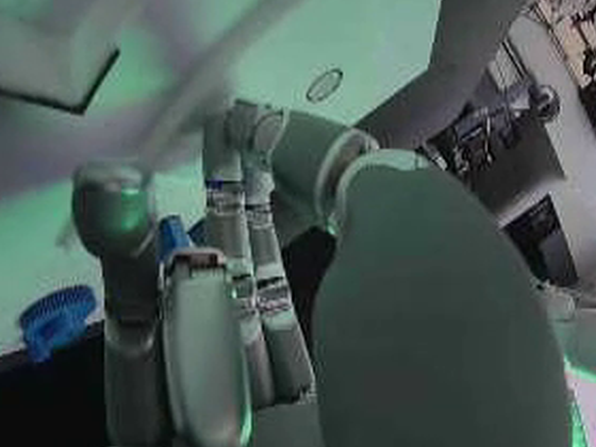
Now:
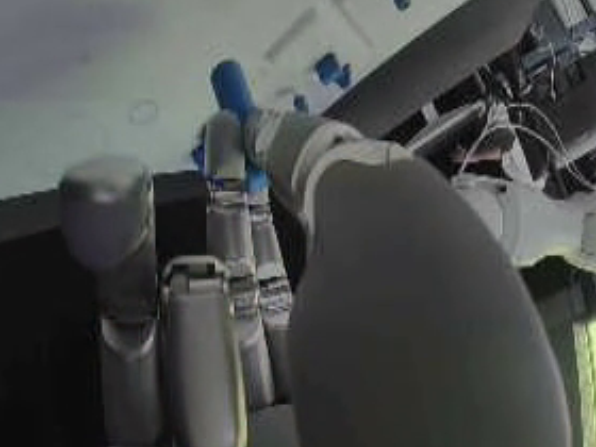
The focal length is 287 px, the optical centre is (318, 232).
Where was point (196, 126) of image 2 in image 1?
[13, 322]
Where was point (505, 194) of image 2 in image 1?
hidden
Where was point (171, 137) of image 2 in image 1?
out of view
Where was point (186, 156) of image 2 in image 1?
[21, 340]
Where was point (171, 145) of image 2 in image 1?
out of view
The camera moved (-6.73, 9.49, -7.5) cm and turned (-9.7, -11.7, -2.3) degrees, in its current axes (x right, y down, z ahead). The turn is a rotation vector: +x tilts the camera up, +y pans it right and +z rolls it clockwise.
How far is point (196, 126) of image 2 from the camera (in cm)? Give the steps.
Same point in image 1: (13, 322)
Lens distortion: too large to triangulate
Depth by eye ~ 24.6 cm
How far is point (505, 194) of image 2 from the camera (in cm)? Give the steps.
Same point in image 1: hidden, so can't triangulate
Depth by eye ~ 35.5 cm
